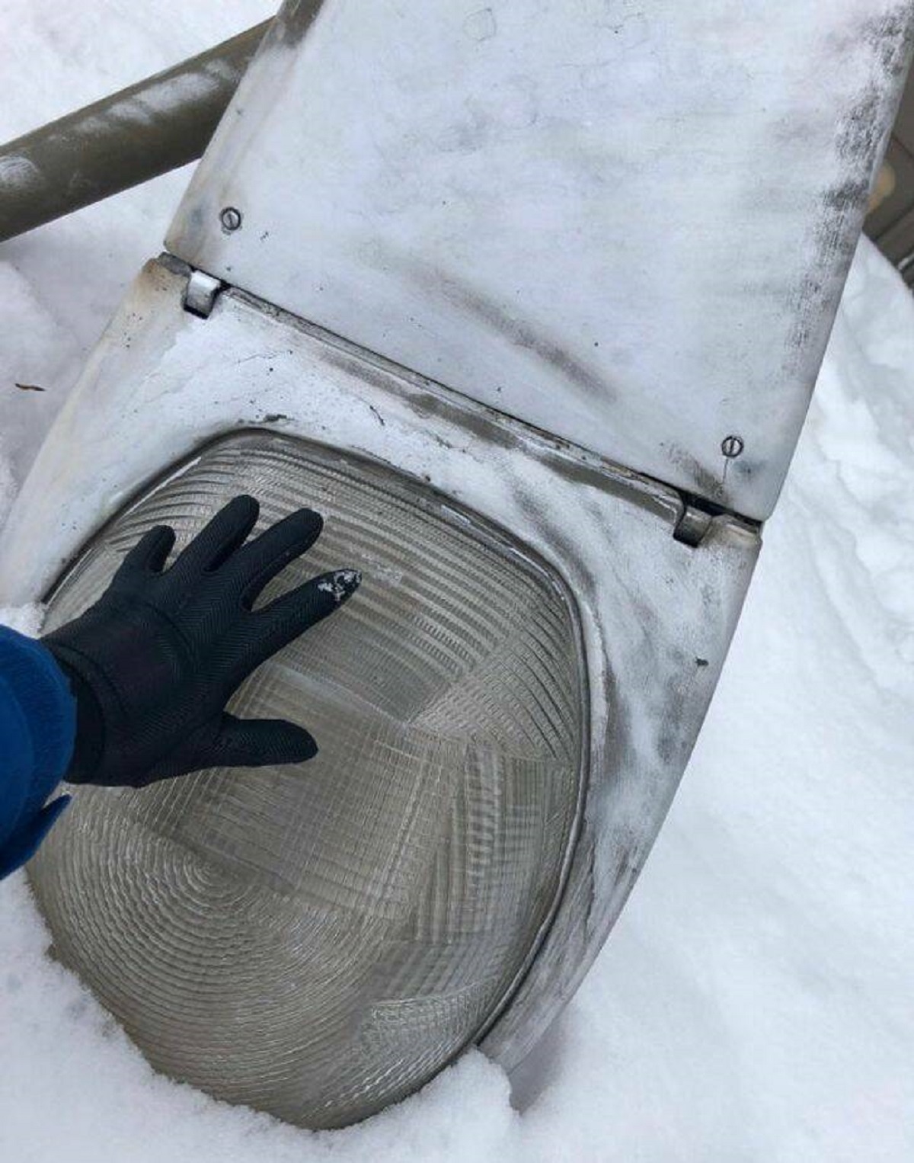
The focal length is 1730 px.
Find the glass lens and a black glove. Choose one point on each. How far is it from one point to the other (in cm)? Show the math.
Glass lens: at (343, 837), depth ≈ 91.4 cm
Black glove: at (190, 650), depth ≈ 92.8 cm
Difference in the image plane ≈ 12.9 cm
Depth difference = 92.8 − 91.4 = 1.4 cm
Total distance = √(difference in the image plane² + depth difference²) = √(12.9² + 1.4²) = 13.0 cm
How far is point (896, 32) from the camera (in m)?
0.982
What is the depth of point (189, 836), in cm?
90.8
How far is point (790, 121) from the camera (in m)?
0.991
